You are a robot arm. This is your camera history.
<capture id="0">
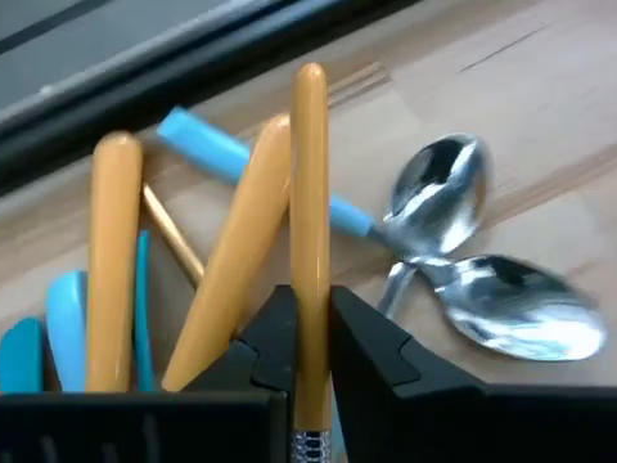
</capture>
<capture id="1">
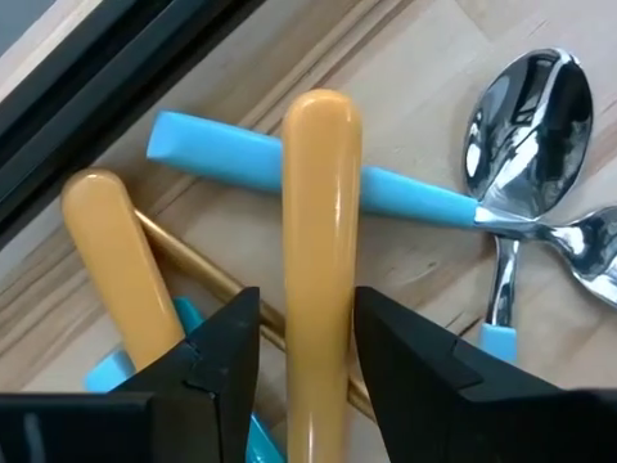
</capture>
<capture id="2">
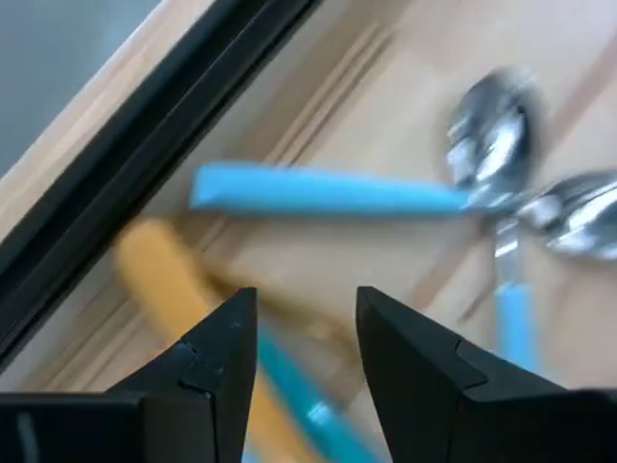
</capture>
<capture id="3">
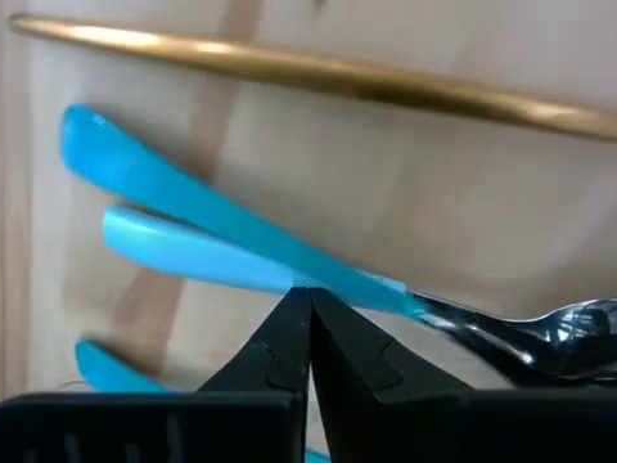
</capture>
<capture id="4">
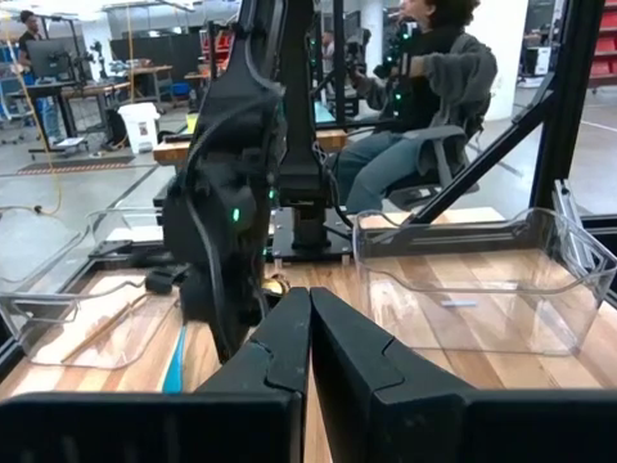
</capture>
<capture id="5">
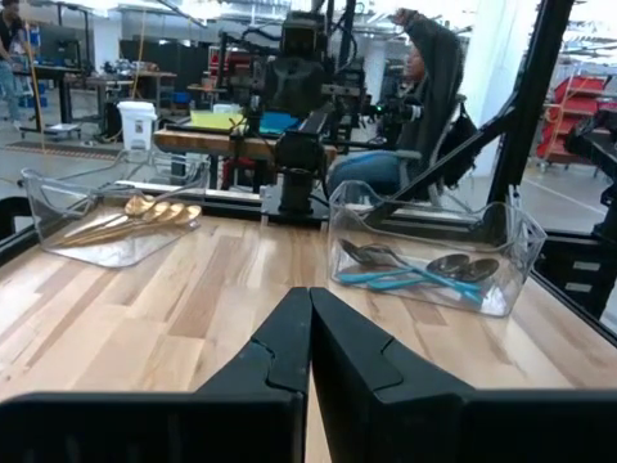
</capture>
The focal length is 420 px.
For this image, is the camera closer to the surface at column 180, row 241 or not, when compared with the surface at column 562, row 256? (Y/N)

Y.

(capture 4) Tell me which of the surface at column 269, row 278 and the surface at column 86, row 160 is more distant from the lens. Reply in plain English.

Of the surface at column 269, row 278 and the surface at column 86, row 160, the camera is farther from the surface at column 86, row 160.

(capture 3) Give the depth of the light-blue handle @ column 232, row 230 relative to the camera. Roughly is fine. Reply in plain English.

The range from the camera to the light-blue handle @ column 232, row 230 is 11 centimeters.

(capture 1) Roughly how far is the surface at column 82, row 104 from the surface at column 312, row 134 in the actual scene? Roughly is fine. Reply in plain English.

The 3D distance between the surface at column 82, row 104 and the surface at column 312, row 134 comes to 6 centimeters.

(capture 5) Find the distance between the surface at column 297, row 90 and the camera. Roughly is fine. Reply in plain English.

From the lens, the surface at column 297, row 90 is about 53 centimeters away.

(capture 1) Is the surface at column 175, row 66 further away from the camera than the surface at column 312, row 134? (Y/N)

Y.

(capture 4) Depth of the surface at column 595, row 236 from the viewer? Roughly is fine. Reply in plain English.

The surface at column 595, row 236 appears at a camera distance of 68 centimeters.

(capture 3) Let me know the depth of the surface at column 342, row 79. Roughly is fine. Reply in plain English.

The surface at column 342, row 79 sits 9 centimeters from the camera.

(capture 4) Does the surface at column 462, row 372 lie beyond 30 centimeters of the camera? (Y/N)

Y.

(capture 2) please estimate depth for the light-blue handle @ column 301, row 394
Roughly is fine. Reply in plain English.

Relative to the camera, the light-blue handle @ column 301, row 394 sits at a depth of 13 centimeters.

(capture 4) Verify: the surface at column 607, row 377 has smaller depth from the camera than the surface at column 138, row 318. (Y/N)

Y.

